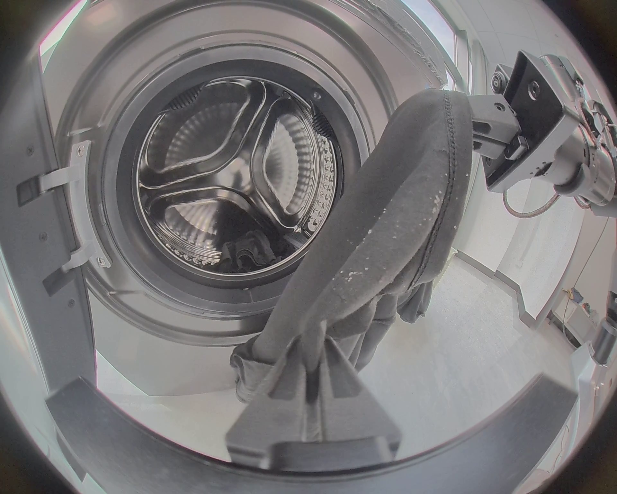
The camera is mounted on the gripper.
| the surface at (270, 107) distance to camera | 34.2 centimetres |
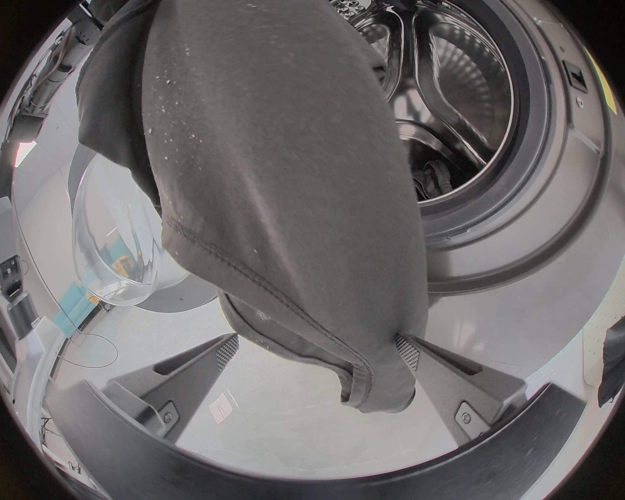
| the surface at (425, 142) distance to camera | 29.2 centimetres |
